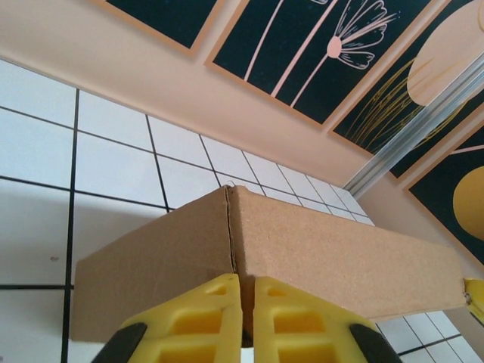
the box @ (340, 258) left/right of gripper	Right.
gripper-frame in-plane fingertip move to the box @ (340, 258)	4 centimeters right and 2 centimeters down.
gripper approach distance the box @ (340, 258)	4 centimeters.
